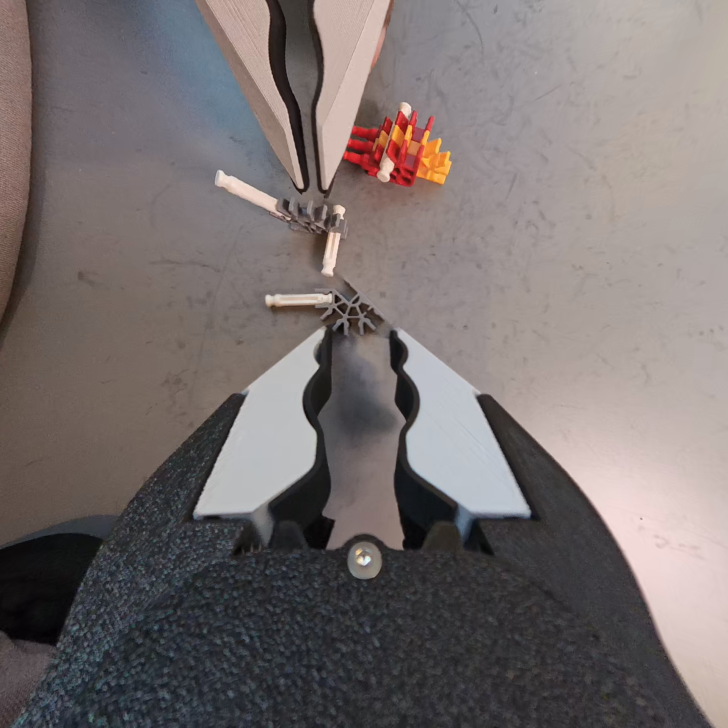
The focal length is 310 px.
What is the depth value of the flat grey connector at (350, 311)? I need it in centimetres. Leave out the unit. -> 15.4
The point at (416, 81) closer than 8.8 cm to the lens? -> no
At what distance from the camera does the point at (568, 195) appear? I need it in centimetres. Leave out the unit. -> 15.3
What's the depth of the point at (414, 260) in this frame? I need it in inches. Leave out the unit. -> 6.1
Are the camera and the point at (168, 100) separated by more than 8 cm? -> yes
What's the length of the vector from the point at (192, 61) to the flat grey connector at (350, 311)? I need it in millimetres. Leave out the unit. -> 149
